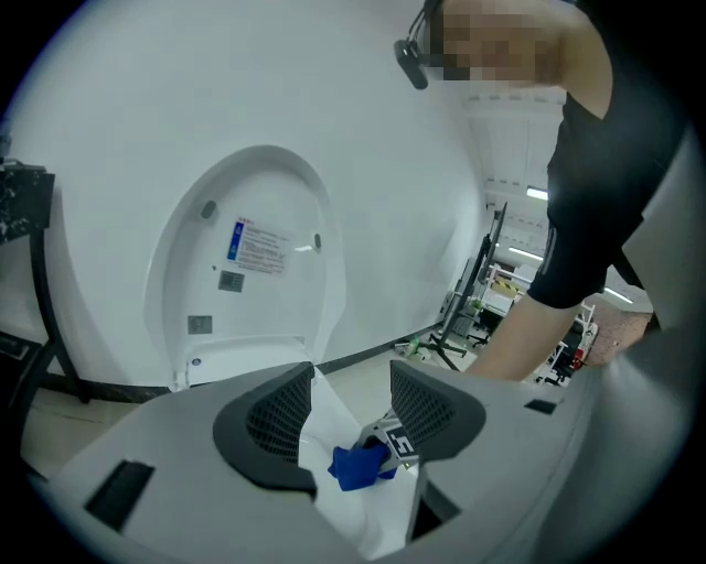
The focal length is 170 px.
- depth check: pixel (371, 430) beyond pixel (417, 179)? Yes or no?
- no
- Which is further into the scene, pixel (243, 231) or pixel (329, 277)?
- pixel (329, 277)
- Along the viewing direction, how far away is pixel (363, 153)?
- 516 millimetres
